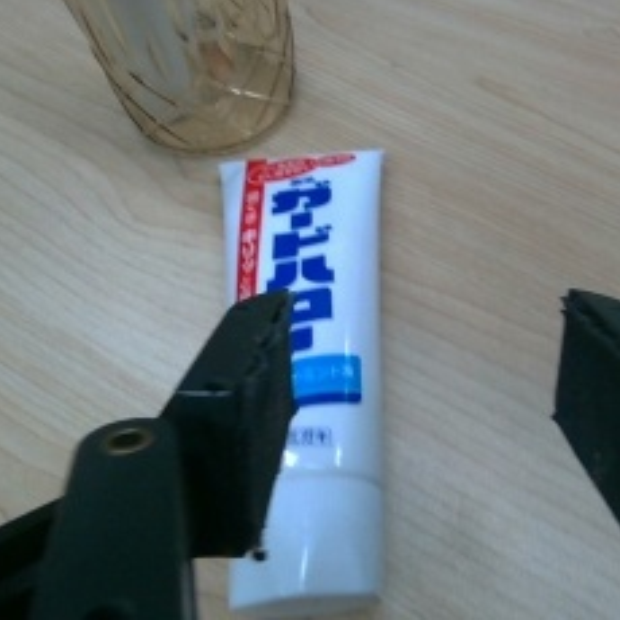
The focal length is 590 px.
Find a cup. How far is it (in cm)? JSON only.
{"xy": [190, 33], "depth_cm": 18.4}
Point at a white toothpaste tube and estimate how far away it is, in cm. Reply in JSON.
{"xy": [303, 200], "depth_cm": 18.9}
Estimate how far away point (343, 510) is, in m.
0.149
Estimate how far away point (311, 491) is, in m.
0.148
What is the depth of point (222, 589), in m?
0.151
